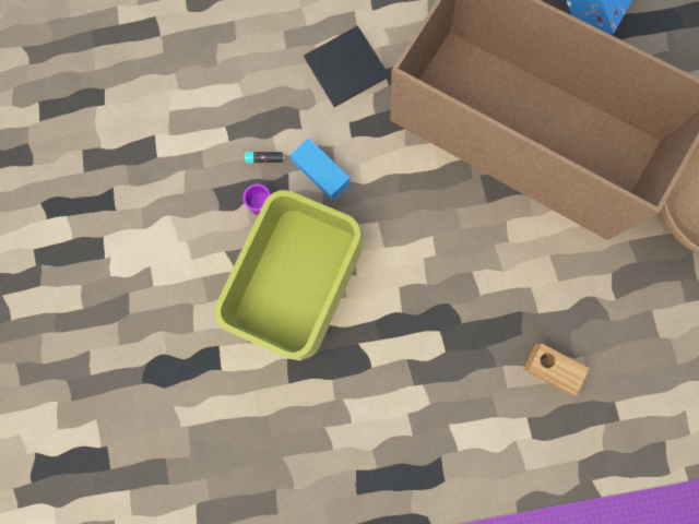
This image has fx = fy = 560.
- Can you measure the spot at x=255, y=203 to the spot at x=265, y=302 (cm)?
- 14 centimetres
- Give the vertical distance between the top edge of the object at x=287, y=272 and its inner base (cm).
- 7 centimetres
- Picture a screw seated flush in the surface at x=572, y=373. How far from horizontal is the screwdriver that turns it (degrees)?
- 90°
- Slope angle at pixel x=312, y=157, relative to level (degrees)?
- 0°
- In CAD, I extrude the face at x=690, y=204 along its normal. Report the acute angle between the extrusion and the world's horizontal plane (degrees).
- 90°
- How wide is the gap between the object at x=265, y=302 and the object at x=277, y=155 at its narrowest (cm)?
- 6 centimetres
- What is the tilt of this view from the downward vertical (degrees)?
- 11°
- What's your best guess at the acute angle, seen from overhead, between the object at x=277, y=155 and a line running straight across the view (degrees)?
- 1°
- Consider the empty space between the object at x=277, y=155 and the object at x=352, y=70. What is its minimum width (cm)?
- 9 centimetres
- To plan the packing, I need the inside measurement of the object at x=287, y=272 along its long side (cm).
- 17 centimetres
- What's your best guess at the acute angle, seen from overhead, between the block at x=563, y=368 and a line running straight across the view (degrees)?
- 29°
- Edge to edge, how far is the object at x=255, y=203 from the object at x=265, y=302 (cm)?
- 1 centimetre
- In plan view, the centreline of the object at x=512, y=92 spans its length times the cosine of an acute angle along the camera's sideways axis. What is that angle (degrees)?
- 32°
